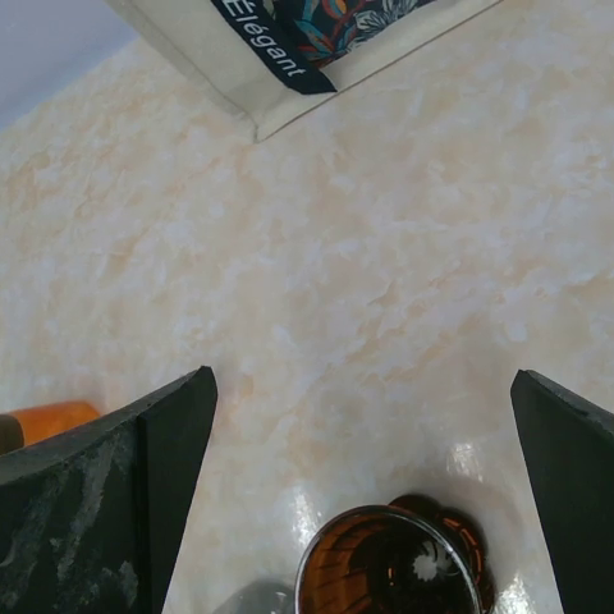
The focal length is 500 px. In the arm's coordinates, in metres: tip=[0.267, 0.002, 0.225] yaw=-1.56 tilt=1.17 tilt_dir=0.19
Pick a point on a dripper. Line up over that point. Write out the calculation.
Dripper: pixel (386, 563)
Spot straight below the gripper: (489, 414)
Error right in the picture: about -0.073 m
Error up in the picture: about -0.098 m
Picture right, in the arm's axes = (cos(yaw), sin(yaw)) = (cos(-1.56), sin(-1.56)) = (0.011, -1.000)
Picture up, in the arm's axes = (-sin(yaw), cos(yaw)) = (1.000, 0.011)
Move = error right * picture right + error up * picture up = -0.073 * (0.011, -1.000) + (-0.098) * (1.000, 0.011) = (-0.099, 0.072) m
Goal = tip + move = (0.267, 0.002) + (-0.099, 0.072) = (0.168, 0.074) m
Length of the move = sqrt((-0.099)^2 + 0.072^2) = 0.122 m
Lined up before the move (within 0.02 m)? 0.122 >= 0.02, so no
